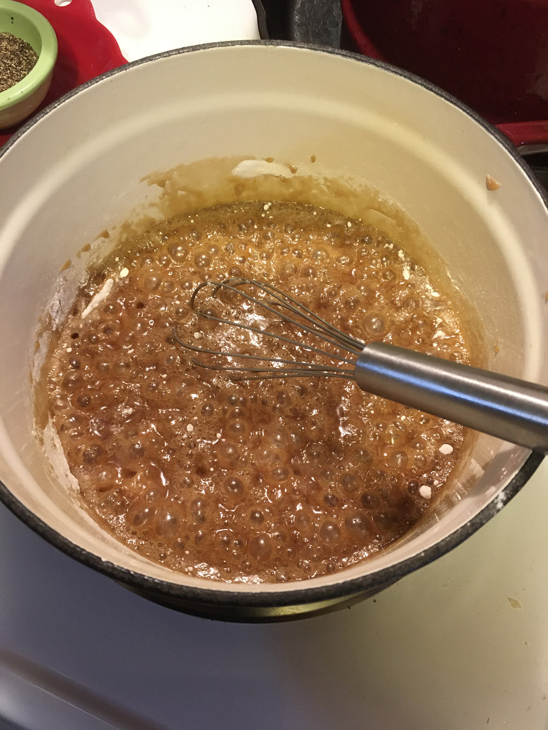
Q1. If I'm looking through this camera, how far away is the whisk wire loop, in cm? Answer in JSON.
A1. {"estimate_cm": 32.5}

